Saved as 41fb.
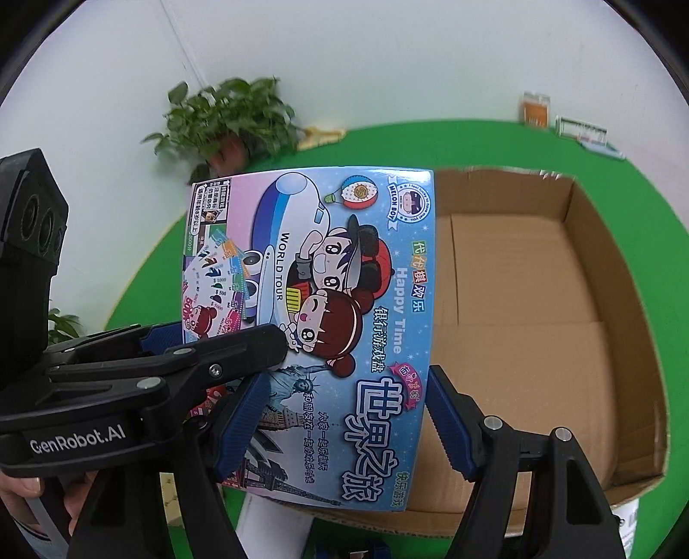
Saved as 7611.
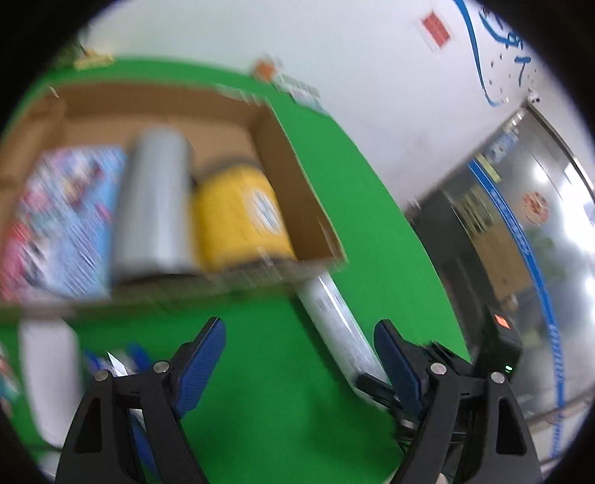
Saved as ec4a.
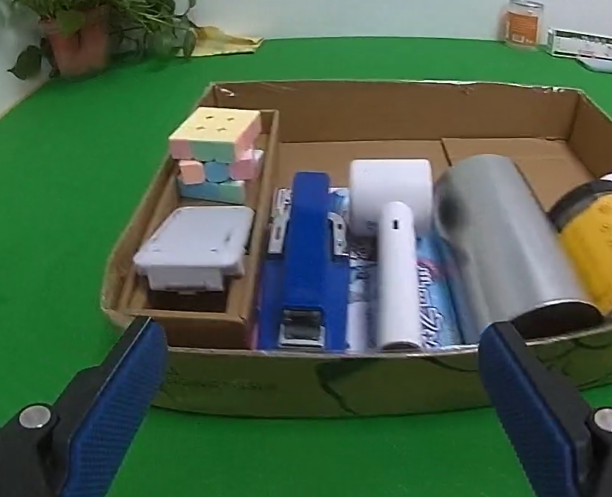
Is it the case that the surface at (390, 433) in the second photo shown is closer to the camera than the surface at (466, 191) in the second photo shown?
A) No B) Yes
B
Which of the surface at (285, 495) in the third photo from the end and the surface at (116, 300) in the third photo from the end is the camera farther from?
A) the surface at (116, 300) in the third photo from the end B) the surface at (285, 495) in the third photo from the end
A
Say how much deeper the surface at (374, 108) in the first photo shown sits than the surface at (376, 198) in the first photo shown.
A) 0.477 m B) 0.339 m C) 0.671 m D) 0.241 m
A
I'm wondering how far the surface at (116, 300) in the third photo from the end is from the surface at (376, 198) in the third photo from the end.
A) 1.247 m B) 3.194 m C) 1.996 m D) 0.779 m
D
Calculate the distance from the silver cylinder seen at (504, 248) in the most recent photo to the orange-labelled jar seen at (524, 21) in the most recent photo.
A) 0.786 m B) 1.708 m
A
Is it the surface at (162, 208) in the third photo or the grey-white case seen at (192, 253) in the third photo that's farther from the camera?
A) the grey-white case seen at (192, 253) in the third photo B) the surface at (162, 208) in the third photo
B
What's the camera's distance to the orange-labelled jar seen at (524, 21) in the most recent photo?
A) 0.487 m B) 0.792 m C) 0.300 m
B
